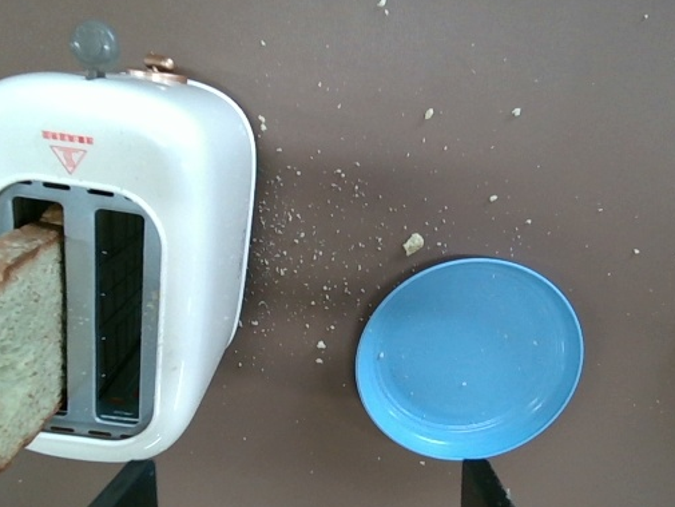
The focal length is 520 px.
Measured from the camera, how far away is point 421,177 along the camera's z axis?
418 mm

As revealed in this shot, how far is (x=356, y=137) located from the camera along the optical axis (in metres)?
0.41

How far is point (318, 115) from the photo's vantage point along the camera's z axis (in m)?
0.40

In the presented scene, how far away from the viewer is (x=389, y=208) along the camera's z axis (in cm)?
42.5

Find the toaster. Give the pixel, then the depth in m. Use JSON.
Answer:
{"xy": [193, 214], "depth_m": 0.267}

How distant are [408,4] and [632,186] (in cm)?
23.2

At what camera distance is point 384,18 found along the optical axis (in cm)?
38.4

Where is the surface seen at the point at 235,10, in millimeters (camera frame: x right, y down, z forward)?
(-73, -176, 381)

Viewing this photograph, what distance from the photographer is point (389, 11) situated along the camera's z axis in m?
0.38

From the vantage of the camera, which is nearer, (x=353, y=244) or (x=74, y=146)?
(x=74, y=146)

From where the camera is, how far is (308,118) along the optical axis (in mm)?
404

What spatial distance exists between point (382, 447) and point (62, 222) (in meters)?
0.35

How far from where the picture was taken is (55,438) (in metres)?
0.30

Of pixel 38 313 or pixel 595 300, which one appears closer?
pixel 38 313

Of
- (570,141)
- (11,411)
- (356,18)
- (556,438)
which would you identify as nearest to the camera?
(11,411)

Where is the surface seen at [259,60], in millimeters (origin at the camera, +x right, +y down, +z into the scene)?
(-58, -143, 391)

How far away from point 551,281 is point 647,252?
85 millimetres

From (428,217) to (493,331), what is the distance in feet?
0.39
